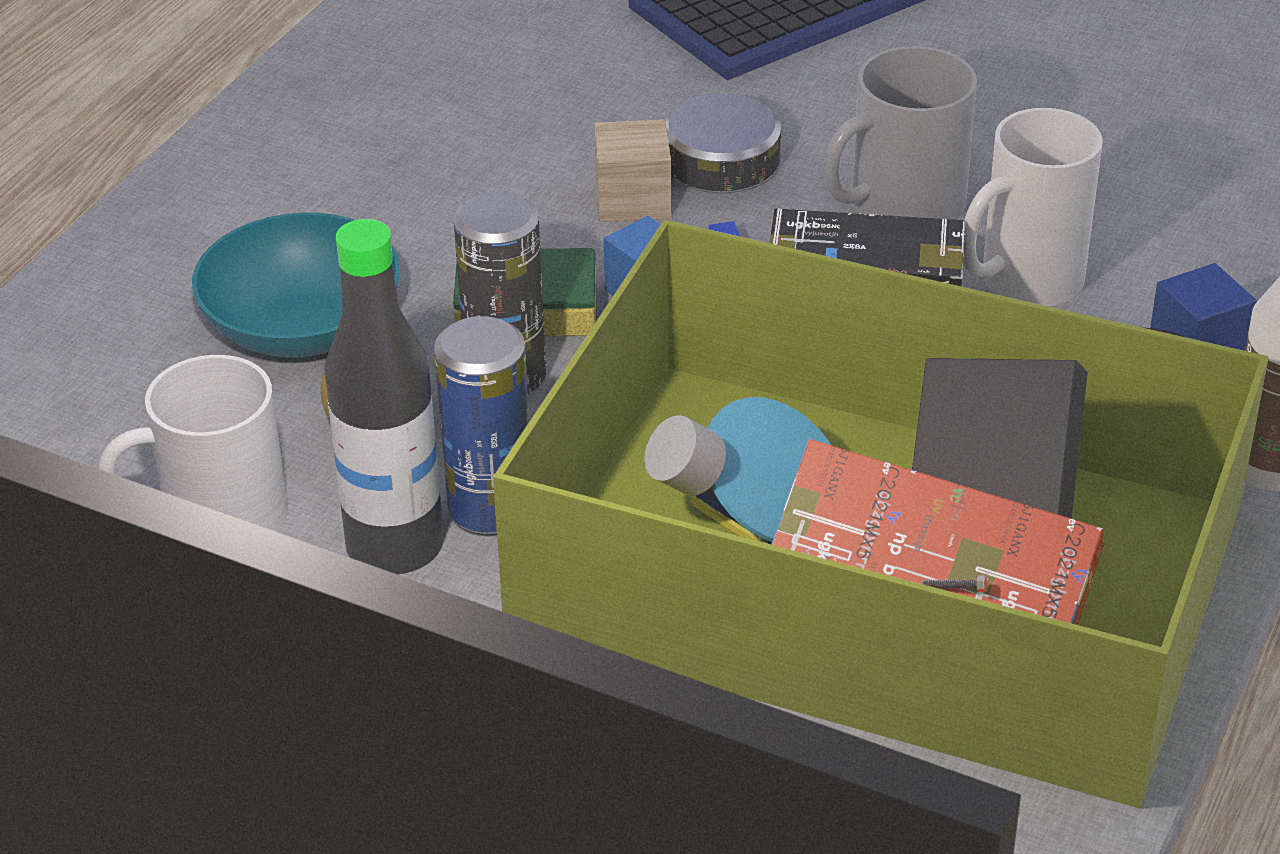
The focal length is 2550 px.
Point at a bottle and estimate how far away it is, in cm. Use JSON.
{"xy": [381, 413], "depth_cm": 145.0}
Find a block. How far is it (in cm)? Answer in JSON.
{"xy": [633, 170], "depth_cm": 177.6}
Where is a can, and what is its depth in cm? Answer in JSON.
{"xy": [479, 412], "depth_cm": 149.0}
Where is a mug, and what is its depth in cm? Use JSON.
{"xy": [1037, 207], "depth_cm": 167.1}
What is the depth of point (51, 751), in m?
1.097
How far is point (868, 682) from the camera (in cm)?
140.7
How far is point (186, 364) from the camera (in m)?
1.539
